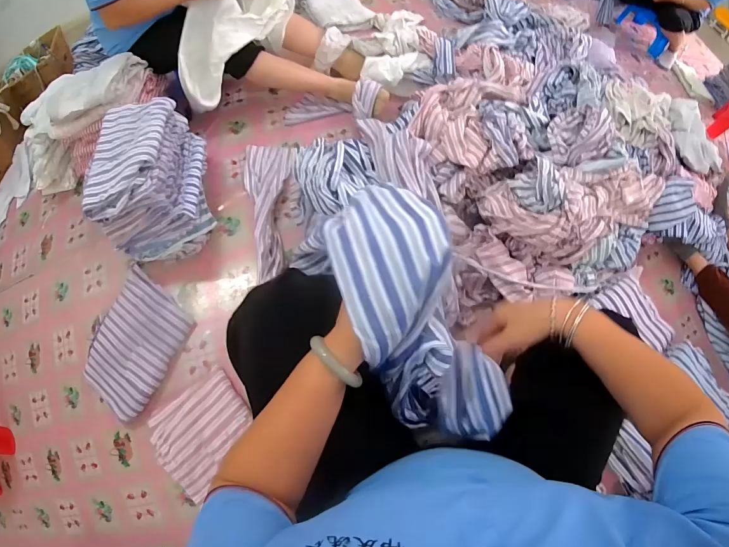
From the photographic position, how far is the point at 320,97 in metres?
1.068

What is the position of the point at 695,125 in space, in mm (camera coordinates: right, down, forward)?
(1114, -525, 908)

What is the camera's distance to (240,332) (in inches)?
18.17

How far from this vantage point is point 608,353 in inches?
13.85

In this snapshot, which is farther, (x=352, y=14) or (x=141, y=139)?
(x=352, y=14)

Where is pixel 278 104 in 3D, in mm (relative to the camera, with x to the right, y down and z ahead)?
(-293, -523, 1135)

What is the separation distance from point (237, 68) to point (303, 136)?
290 mm

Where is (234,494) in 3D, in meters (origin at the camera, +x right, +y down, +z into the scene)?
(-0.129, 0.198, 0.303)

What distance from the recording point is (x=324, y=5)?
1.243 metres

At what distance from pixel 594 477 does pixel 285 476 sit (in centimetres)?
43.8

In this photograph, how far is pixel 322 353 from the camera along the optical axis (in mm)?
380

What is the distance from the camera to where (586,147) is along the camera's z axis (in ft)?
2.690

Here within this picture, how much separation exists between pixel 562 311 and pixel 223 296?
753mm

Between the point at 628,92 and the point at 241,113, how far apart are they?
4.011ft

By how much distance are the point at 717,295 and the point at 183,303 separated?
4.883ft

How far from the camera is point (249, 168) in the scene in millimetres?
1012

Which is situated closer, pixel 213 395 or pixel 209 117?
pixel 213 395

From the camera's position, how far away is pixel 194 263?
929mm

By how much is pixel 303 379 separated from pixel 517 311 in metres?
0.251

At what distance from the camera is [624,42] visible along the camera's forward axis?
4.881 feet
